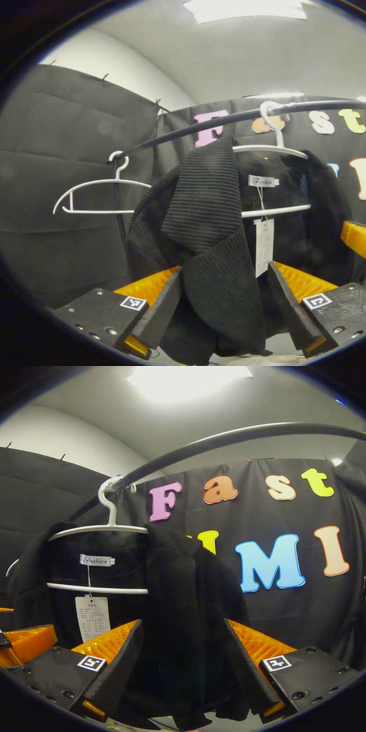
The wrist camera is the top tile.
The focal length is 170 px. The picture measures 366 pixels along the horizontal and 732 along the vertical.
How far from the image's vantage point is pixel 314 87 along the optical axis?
1.57 m

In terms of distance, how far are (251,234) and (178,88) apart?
10.160ft

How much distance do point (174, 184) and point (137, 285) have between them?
11.2 cm

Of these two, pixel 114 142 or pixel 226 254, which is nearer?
pixel 226 254

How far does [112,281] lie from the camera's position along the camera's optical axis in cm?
76.1

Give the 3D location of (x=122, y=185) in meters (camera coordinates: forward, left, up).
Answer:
(1.083, 0.429, -0.020)

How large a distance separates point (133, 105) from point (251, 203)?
55.97 inches

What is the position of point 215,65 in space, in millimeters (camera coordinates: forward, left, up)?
(1942, -360, 2150)

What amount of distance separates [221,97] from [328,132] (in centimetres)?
267.0

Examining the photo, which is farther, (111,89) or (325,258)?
(111,89)

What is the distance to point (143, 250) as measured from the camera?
14.7cm

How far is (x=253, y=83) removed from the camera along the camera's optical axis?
217.1 cm

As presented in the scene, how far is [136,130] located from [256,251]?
1.30m

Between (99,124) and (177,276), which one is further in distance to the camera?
(99,124)

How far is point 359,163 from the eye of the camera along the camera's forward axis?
1.613 ft

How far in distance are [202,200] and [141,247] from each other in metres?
0.08

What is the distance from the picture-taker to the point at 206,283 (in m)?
0.10

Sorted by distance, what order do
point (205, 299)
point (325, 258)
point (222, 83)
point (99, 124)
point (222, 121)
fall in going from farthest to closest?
point (222, 83)
point (99, 124)
point (222, 121)
point (325, 258)
point (205, 299)

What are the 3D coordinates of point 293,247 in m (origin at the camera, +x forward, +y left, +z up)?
(0.183, -0.157, -0.112)

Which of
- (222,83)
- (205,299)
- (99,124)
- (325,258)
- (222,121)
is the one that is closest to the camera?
(205,299)

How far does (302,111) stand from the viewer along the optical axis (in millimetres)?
190

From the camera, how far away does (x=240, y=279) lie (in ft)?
0.34

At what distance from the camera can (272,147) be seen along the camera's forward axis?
0.20 metres
